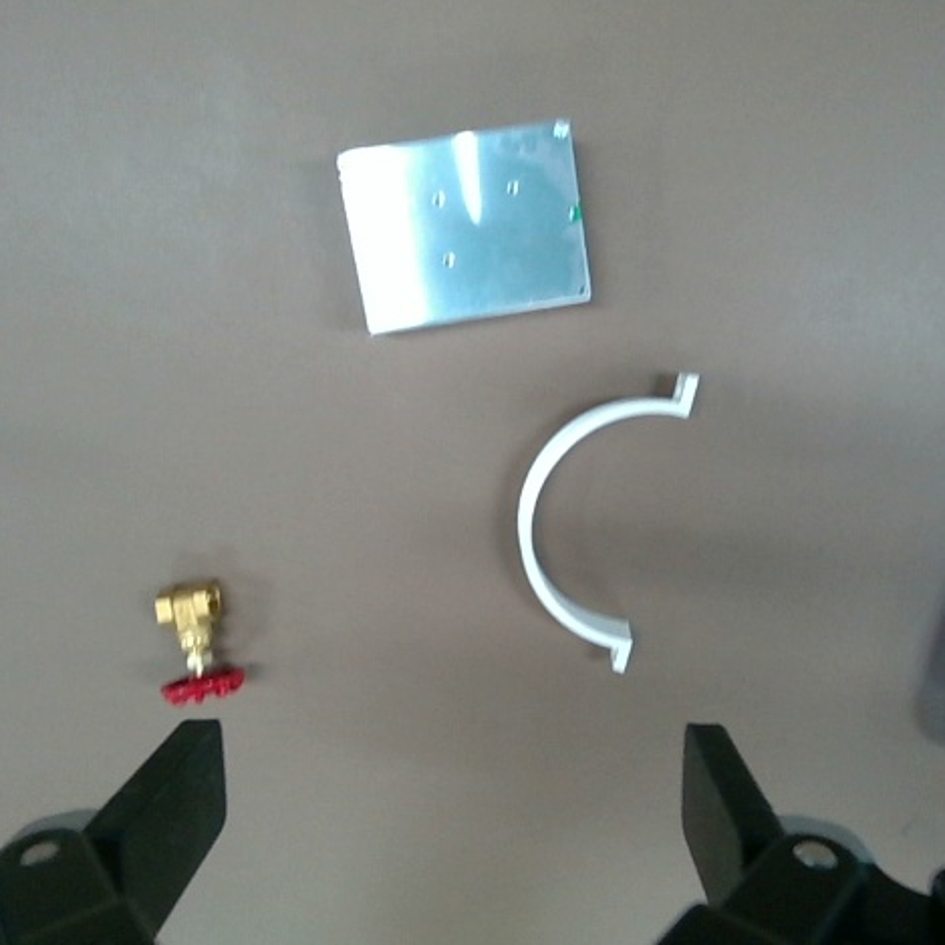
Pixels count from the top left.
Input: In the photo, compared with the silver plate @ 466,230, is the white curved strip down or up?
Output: down
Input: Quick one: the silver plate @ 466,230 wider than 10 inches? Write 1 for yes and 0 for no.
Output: 0
